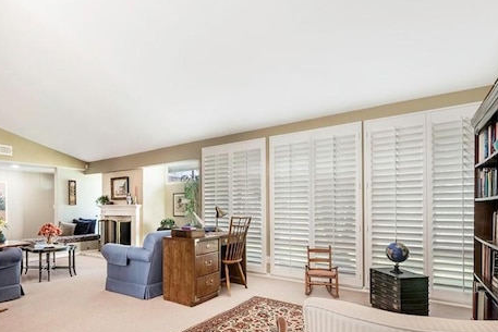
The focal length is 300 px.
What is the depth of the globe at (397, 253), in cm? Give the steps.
Endpoints: (385, 252), (409, 252)
Physical size ≈ 25.6 cm
Size in the image = 409 - 385 = 24 px
Depth = focal length · physical size / size in the image = 300 · 25.6 / 24 = 320.0 cm
